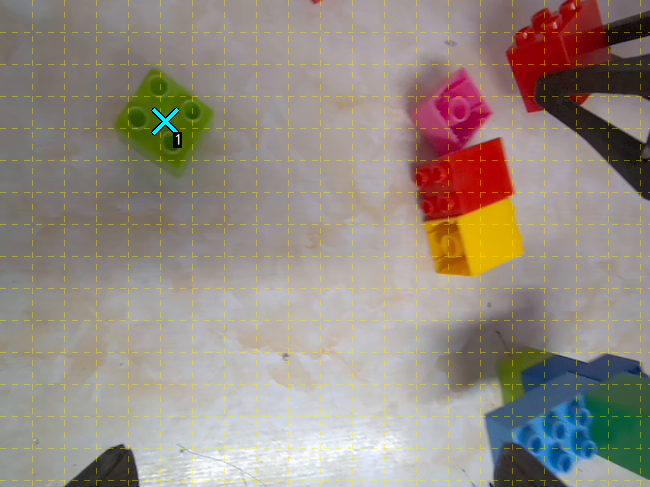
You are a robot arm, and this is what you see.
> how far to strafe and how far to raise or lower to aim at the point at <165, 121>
6.3 cm to the left, 6.3 cm up.
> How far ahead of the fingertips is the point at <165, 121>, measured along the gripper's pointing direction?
11.1 cm.
